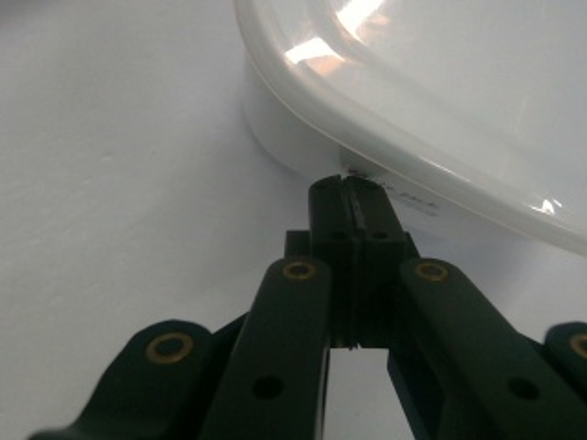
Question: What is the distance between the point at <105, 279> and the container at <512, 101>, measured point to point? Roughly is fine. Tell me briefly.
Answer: Approximately 6 inches.

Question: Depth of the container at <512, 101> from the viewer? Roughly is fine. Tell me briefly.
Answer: It's 6 inches away.

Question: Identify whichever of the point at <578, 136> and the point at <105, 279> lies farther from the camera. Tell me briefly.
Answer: The point at <578, 136>, by depth.

